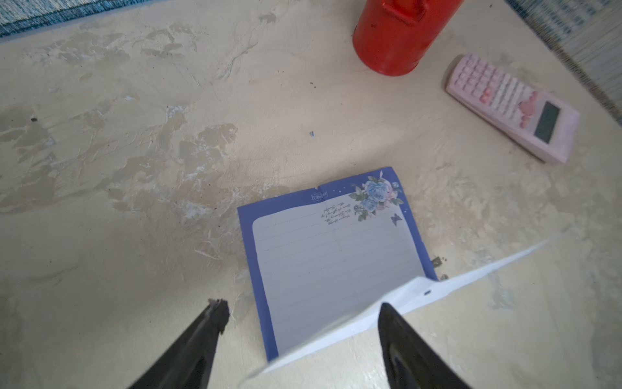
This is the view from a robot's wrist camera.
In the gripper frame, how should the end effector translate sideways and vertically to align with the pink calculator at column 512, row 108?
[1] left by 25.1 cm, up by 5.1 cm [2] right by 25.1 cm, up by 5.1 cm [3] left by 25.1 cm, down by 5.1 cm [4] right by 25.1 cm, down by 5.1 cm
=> 2
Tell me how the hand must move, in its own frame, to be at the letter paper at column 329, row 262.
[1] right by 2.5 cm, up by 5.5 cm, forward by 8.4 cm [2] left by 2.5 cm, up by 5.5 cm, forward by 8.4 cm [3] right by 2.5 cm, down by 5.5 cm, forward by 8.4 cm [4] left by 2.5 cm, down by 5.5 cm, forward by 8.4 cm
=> 3
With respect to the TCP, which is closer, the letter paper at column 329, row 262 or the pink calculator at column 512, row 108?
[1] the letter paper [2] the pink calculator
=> 1
